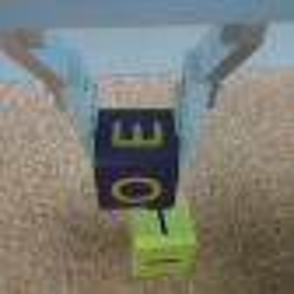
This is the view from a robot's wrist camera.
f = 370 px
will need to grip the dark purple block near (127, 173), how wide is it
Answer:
roughly 0.037 meters
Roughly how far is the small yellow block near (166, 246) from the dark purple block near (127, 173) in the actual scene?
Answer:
roughly 0.055 meters
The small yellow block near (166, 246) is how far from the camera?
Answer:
roughly 0.200 meters
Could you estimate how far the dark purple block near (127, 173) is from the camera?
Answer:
roughly 0.170 meters
